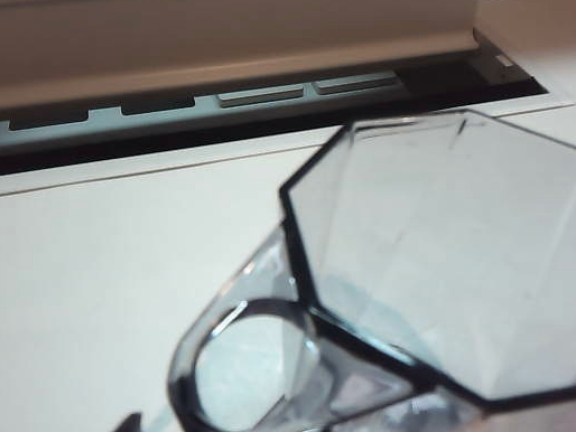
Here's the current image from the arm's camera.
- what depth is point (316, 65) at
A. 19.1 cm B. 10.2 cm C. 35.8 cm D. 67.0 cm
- C.
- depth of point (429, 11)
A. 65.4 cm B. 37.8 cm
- B.
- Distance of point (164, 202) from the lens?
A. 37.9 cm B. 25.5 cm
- B.
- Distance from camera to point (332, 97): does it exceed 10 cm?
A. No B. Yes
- B.
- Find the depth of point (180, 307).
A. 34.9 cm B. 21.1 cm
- B.
